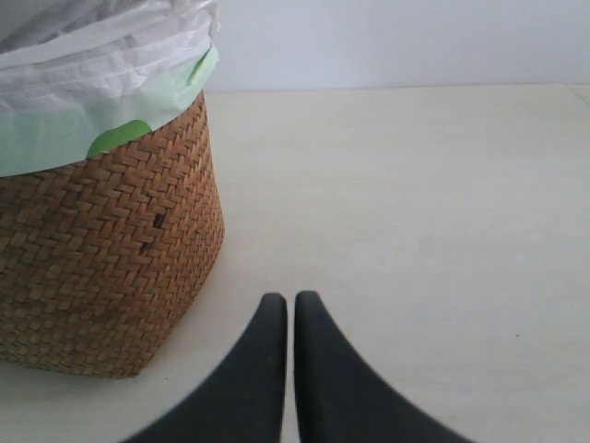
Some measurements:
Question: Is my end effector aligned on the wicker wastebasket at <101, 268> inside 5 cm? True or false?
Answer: False

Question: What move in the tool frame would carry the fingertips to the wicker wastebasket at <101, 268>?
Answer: 10.1 cm to the left / 4.6 cm down / 11.7 cm forward

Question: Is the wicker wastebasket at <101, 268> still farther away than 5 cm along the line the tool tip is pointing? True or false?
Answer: True

